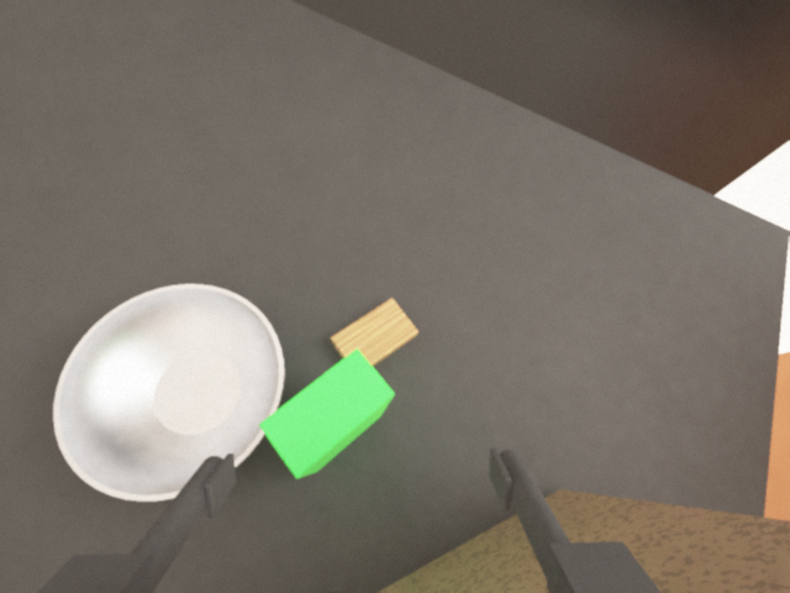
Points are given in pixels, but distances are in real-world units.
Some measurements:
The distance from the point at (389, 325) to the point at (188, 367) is 15.3 cm.
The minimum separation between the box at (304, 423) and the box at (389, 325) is 0.6 cm.
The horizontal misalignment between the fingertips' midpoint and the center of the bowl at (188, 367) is 12.7 cm.
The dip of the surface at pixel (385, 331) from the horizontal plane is 0°.
